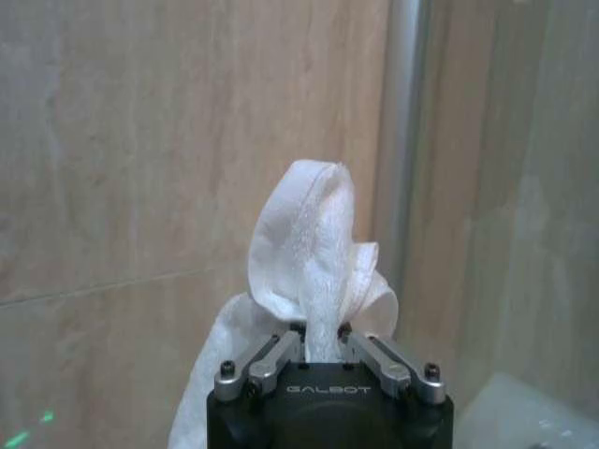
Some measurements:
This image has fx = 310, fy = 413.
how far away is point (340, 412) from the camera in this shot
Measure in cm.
Close to 11.4 centimeters.
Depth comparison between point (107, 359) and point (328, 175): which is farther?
The more distant is point (107, 359).
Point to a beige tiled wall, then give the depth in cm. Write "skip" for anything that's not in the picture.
(140, 167), 24.2 centimeters
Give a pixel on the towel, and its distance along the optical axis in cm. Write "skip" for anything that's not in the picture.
(313, 271), 16.8 centimeters
